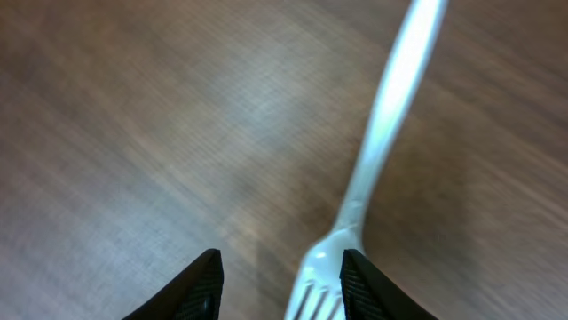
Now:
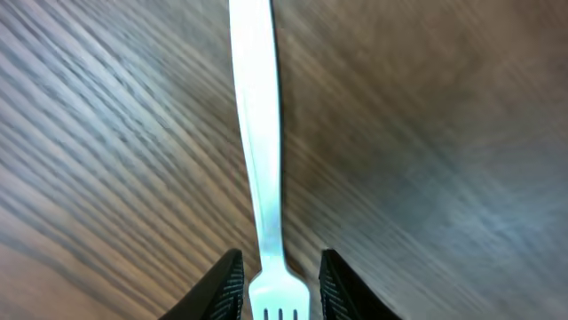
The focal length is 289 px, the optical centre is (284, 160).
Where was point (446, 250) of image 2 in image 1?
out of view
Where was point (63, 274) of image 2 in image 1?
out of view
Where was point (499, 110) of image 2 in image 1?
out of view
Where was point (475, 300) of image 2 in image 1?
out of view
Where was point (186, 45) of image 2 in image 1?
out of view
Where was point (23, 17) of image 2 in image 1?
out of view
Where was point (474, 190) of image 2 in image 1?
out of view
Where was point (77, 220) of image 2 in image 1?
out of view
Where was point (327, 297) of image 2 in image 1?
on the gripper
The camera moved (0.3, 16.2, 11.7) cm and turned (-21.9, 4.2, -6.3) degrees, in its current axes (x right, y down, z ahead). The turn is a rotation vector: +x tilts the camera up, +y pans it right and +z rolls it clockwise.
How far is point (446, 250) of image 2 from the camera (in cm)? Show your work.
Match in image 1: out of view, so can't triangulate
Depth by eye ~ 11.5 cm
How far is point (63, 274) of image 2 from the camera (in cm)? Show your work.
Match in image 1: out of view, so can't triangulate
Depth by eye ~ 13.7 cm
